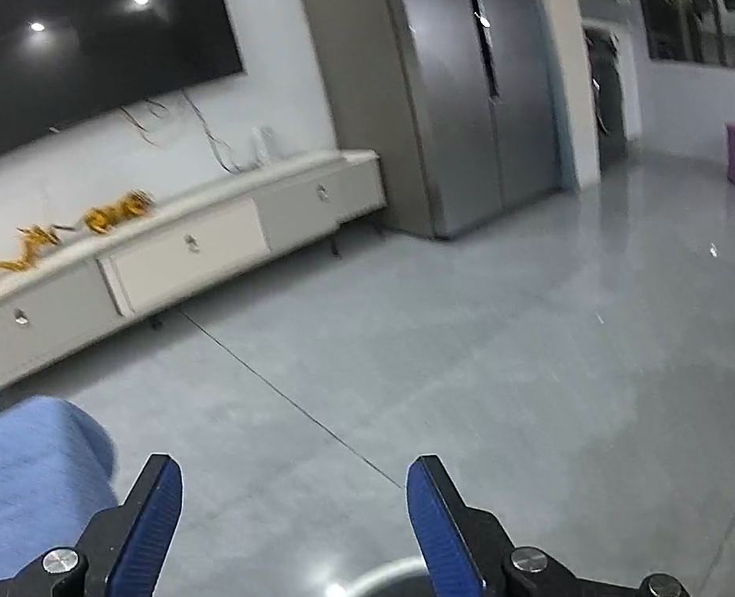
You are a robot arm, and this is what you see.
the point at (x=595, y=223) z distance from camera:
198 centimeters
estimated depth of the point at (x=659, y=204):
212 centimeters
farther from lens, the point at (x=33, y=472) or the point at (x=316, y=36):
the point at (x=316, y=36)
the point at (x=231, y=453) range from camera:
104 centimeters
